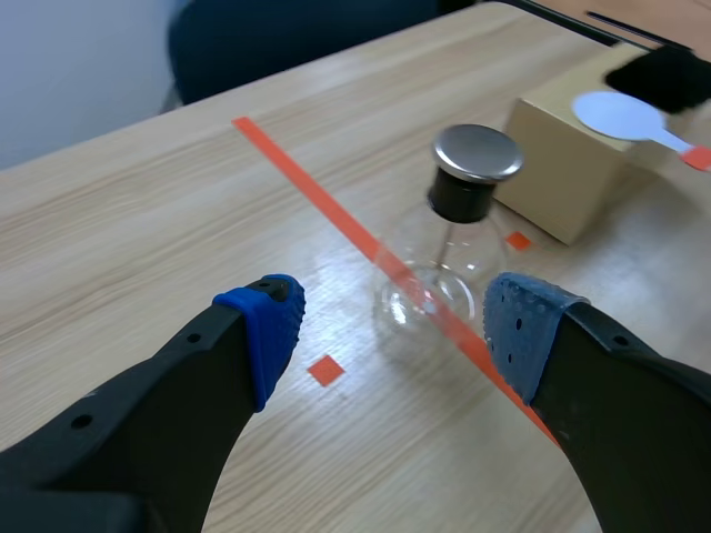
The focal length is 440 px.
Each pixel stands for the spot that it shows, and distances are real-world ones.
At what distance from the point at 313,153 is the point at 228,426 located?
407 mm

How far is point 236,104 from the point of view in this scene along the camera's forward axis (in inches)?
20.74

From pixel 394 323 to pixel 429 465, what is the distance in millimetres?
109

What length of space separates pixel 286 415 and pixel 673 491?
256mm

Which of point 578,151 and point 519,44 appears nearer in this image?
point 578,151

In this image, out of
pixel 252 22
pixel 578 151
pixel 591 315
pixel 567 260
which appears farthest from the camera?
pixel 252 22

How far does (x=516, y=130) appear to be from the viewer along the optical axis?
14.79 inches

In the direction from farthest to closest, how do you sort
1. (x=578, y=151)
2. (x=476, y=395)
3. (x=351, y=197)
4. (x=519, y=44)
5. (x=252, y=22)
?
(x=519, y=44), (x=252, y=22), (x=351, y=197), (x=578, y=151), (x=476, y=395)

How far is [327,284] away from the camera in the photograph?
0.369 metres

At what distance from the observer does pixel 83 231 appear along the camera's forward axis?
39.8 cm

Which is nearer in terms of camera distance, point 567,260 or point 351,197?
point 567,260

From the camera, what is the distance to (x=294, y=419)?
0.300 m

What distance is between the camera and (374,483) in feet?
0.904

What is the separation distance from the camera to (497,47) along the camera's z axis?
0.631m

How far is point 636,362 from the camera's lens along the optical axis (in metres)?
0.082

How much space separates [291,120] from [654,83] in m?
0.359

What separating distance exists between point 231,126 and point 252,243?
0.607 ft

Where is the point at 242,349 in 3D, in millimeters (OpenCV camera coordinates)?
(-28, 18, 106)

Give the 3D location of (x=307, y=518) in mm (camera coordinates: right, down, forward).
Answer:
(-32, 147, 263)

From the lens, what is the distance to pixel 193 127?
1.630 feet

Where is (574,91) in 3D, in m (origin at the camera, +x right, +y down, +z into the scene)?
(0.183, -0.157, 0.366)

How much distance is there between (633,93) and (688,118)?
62 millimetres

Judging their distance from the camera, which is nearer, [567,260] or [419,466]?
[419,466]
